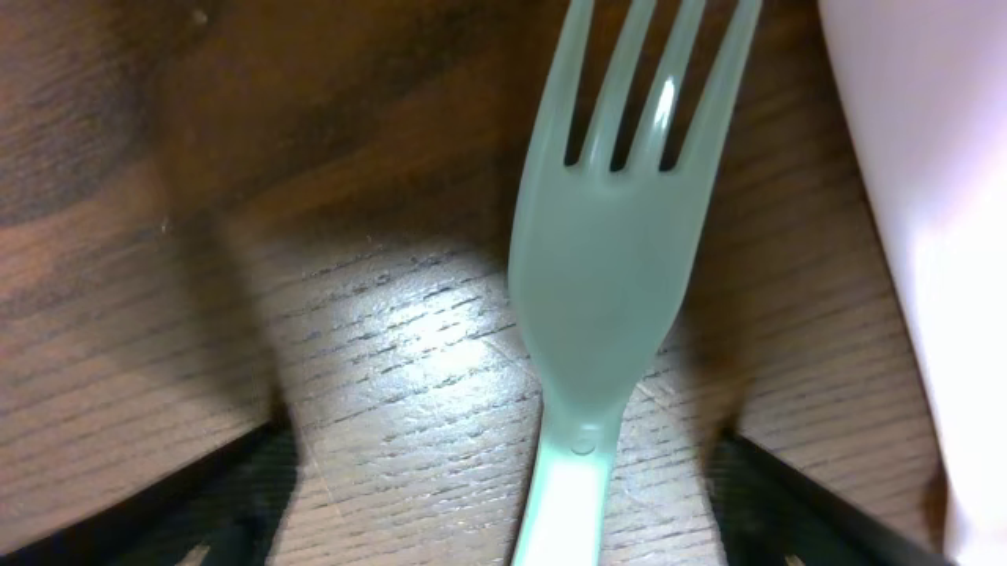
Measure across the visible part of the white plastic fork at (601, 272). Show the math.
True size ≈ 2.8 cm
Edge pixels: (512, 248), (683, 294)
Apparent size = √((683 - 512)² + (294 - 248)²) = 177 px
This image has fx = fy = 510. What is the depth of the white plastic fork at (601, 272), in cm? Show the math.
Distance from the camera = focal length · true size / apparent size = 510 · 2.8 / 177 = 8.1 cm
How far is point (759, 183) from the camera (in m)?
0.072
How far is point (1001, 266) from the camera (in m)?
0.073
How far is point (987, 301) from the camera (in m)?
0.077
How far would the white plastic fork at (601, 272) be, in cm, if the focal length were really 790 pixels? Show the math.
Distance from the camera = focal length · true size / apparent size = 790 · 2.8 / 177 = 12.5 cm
